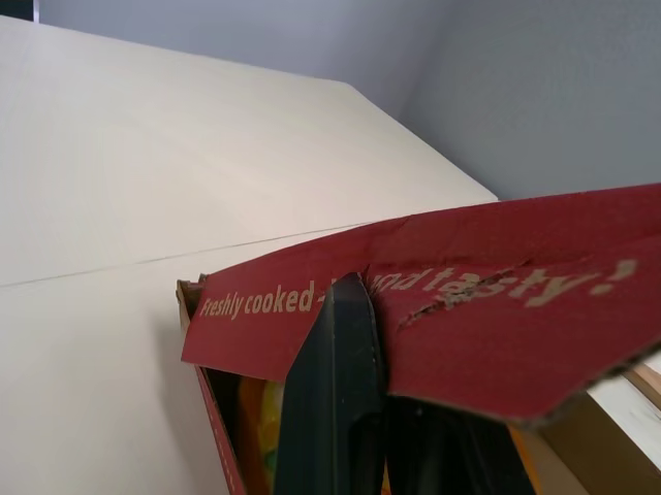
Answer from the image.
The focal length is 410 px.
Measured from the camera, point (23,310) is 0.200 meters away.
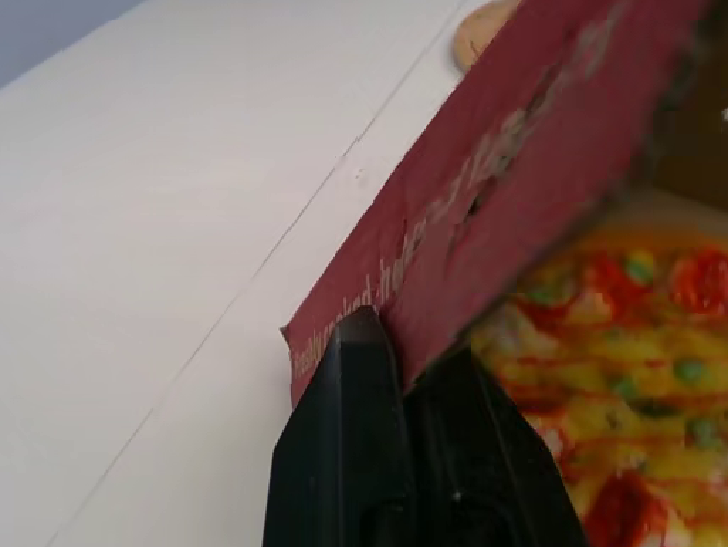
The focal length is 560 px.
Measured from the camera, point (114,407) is 0.251 meters away.
